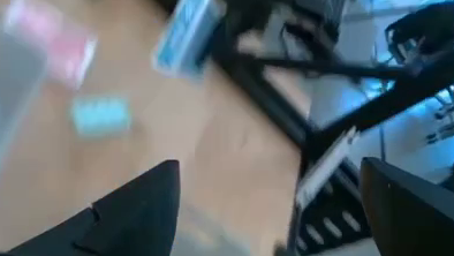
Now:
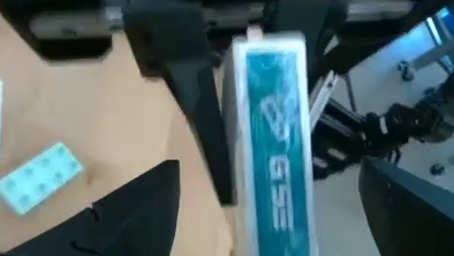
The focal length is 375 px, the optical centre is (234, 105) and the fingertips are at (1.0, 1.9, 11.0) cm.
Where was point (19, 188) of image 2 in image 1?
[85, 114]
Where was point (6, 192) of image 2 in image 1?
[76, 111]
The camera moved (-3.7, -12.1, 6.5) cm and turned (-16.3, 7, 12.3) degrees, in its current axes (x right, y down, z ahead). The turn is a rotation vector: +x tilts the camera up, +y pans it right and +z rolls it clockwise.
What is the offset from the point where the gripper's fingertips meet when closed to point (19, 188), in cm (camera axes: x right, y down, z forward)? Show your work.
Match in image 1: (85, 114)
Lens distortion: small
With the camera's turn undone = (85, 114) rotated by (16.3, -7, -12.3) degrees = (19, 43)
Shift in y = 43 - 188 = -145 px
Pixels from centre = 43 - 105 = -62 px
Depth = (focal length · move down - pixels from centre · move ahead) / shift = (375 · (-12.1) - (-62) · 6.5) / (-145) = (-4537.5 - (-403)) / (-145) = -4134.5 / (-145) = 28.5 cm
Right of the camera ≈ -16.5 cm
Down from the camera ≈ 6.4 cm
From the fingertips = (right, down, depth) - fingertips = (-16.5, 6.4, 28.5) - (1.0, 1.9, 11.0) = (-17.5, 4.5, 17.5) cm
Would closing now pinch that exact spot? no
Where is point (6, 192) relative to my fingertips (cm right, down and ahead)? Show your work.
Match in image 1: (76, 111)
Lens distortion: small
With the camera's turn undone = (76, 111) rotated by (16.3, -7, -12.3) degrees = (8, 42)
Shift in y = 42 - 192 = -150 px
Pixels from centre = 42 - 105 = -63 px
Depth = (focal length · move down - pixels from centre · move ahead) / shift = (375 · (-12.1) - (-63) · 6.5) / (-150) = (-4537.5 - (-409.5)) / (-150) = -4128 / (-150) = 27.5 cm
Right of the camera ≈ -16.9 cm
Down from the camera ≈ 6.4 cm
From the fingertips = (right, down, depth) - fingertips = (-16.9, 6.4, 27.5) - (1.0, 1.9, 11.0) = (-17.9, 4.5, 16.5) cm
Would closing now pinch that exact spot? no
